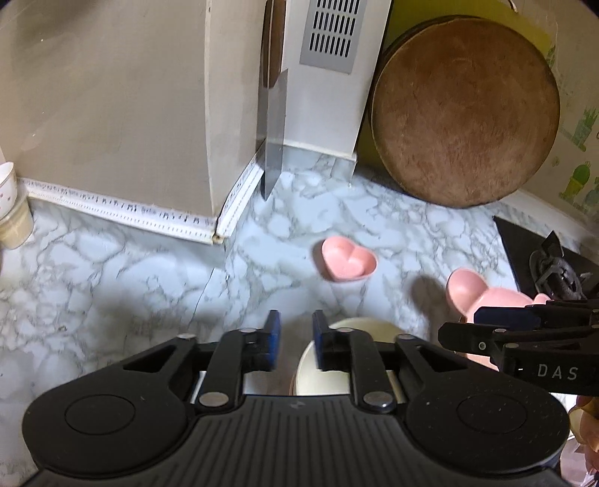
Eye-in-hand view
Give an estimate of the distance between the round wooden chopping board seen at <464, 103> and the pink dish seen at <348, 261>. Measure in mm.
318 millimetres
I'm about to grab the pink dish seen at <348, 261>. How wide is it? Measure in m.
0.067 metres
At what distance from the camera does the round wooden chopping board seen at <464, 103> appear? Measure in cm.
34.2 centimetres
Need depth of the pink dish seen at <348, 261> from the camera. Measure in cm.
38.3 centimetres
